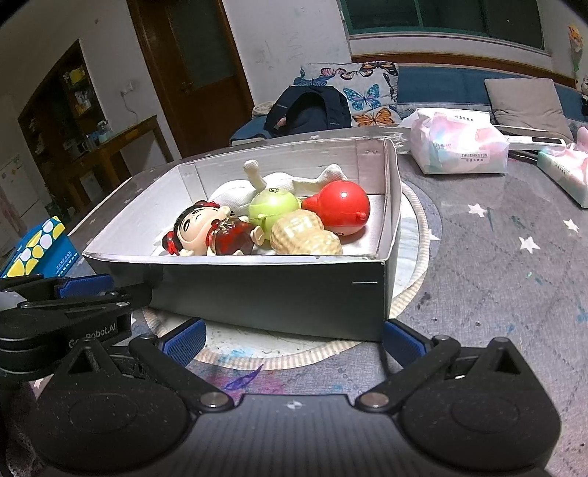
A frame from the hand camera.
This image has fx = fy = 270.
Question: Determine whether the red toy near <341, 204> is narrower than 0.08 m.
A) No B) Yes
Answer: B

